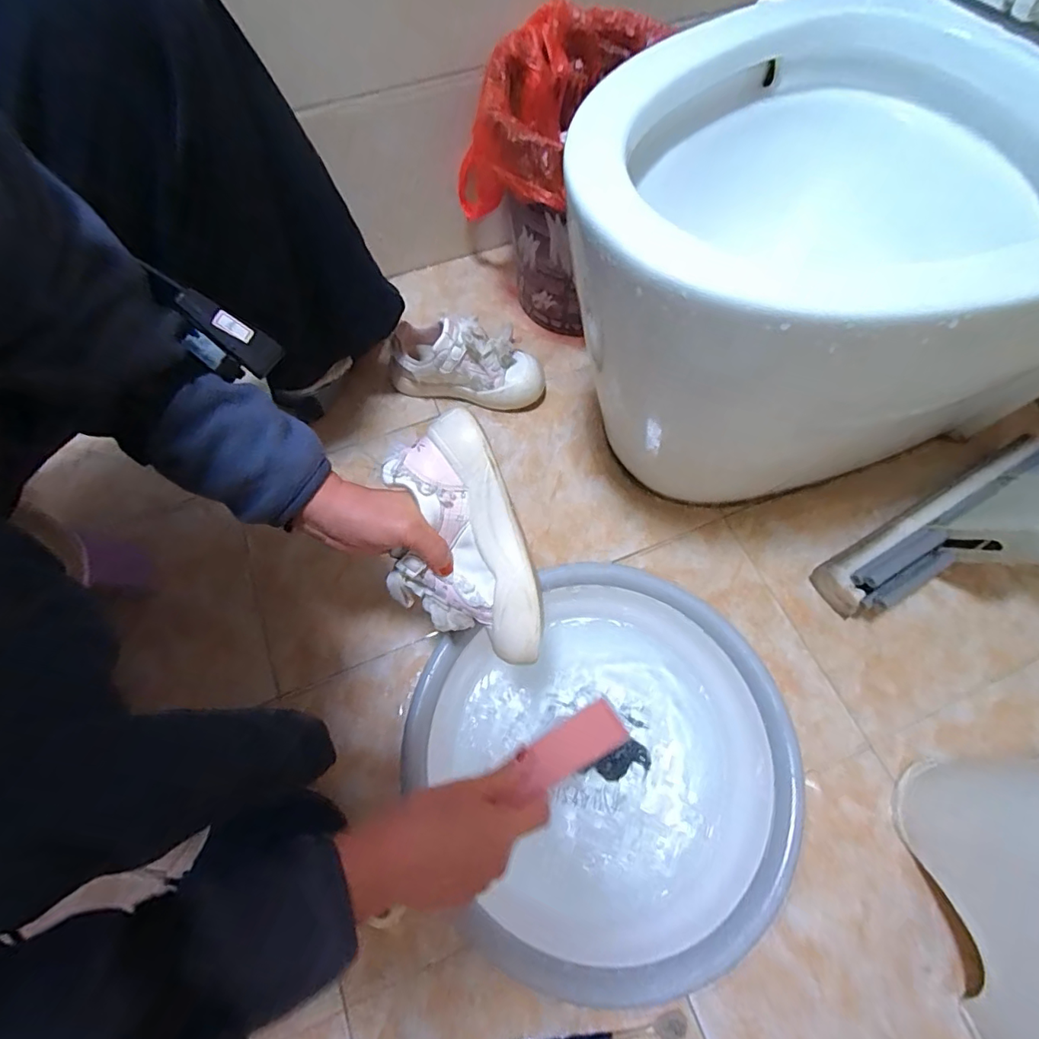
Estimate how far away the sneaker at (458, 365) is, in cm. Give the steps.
Edges: (390, 349), (544, 376)
Physical size across the view ~ 21.7 cm
Apparent size = sqrt((544 - 390)**2 + (376 - 349)**2) = 156 px
Focal length ~ 510 px
Depth = focal length * physical size / apparent size = 510 * 21.7 / 156 = 70.9 cm
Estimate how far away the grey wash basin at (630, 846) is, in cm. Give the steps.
Edges: (601, 562), (601, 1009)
Physical size across the view ~ 43.8 cm
Apparent size = 1009 - 562 = 447 px
Depth = focal length * physical size / apparent size = 510 * 43.8 / 447 = 50.0 cm
